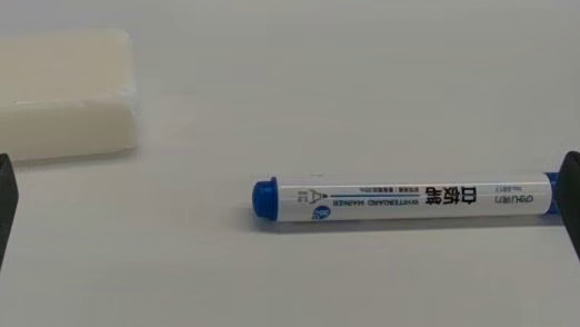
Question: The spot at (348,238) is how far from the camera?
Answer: The spot at (348,238) sits 25.9 cm from the camera.

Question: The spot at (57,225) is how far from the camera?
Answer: The spot at (57,225) sits 25.5 cm from the camera.

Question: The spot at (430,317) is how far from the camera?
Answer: The spot at (430,317) sits 23.2 cm from the camera.

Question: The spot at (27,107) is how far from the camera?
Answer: The spot at (27,107) sits 26.8 cm from the camera.

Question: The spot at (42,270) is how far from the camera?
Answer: The spot at (42,270) sits 23.7 cm from the camera.

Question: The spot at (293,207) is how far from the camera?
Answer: The spot at (293,207) sits 25.6 cm from the camera.

